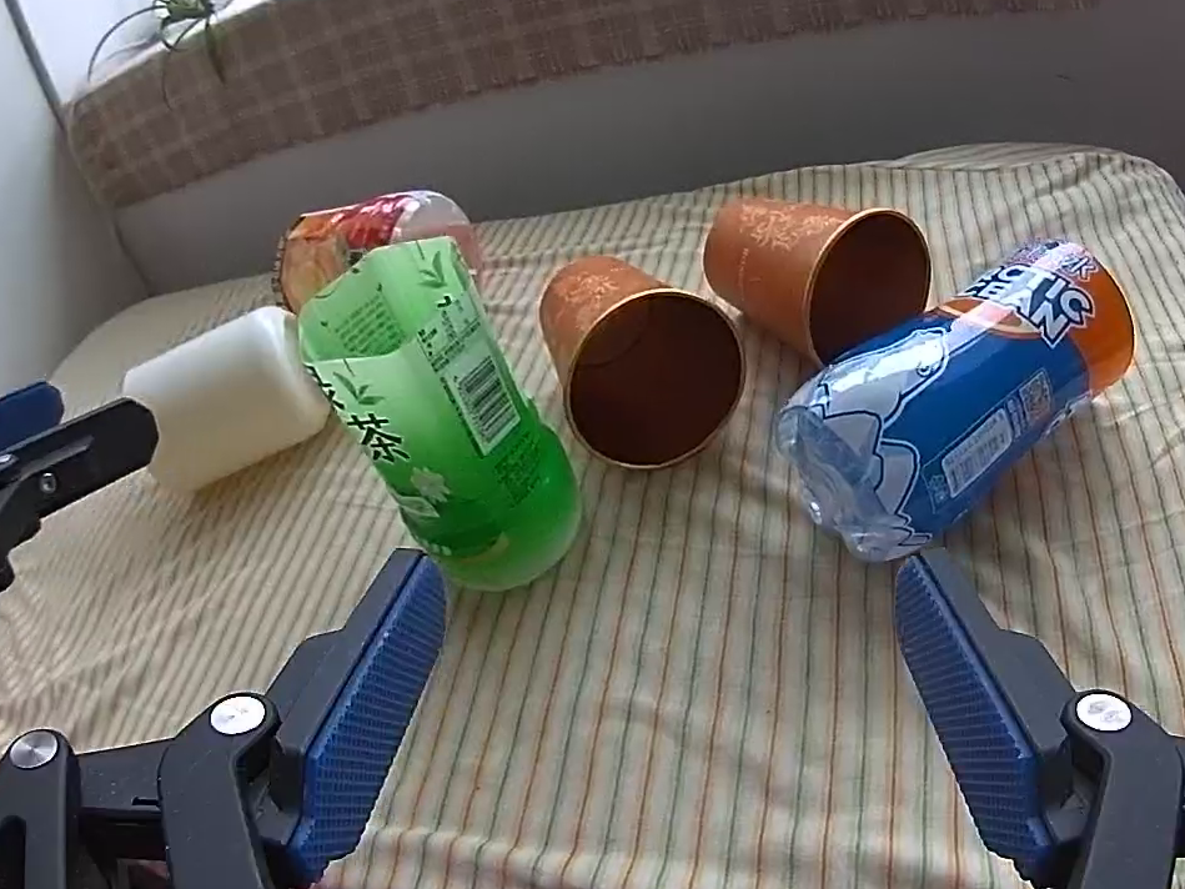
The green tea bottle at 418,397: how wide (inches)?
2.1 in

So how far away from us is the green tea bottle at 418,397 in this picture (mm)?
216 mm

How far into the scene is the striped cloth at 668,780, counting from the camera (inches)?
8.1 in

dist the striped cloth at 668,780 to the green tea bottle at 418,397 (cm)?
13.6 cm

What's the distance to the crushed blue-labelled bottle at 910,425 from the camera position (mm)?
213 mm

